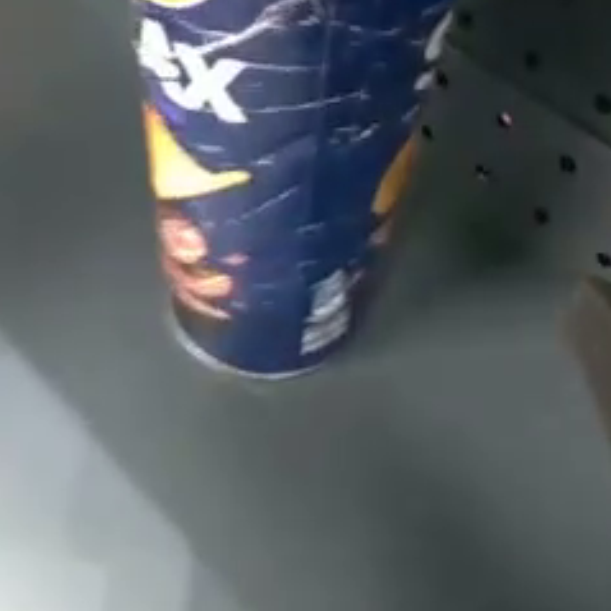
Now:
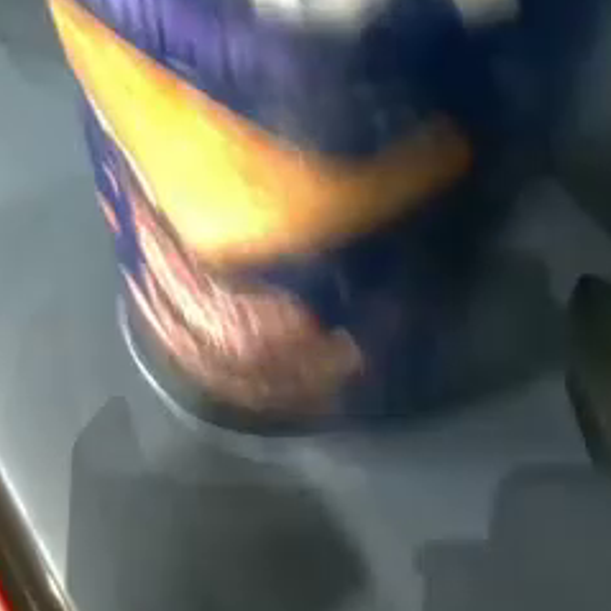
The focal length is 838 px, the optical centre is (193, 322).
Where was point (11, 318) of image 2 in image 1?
out of view
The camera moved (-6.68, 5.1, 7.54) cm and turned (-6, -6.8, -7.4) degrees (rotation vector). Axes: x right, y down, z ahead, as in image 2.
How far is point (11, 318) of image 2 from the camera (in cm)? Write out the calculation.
Match in image 1: out of view, so can't triangulate
Estimated depth: about 18.5 cm
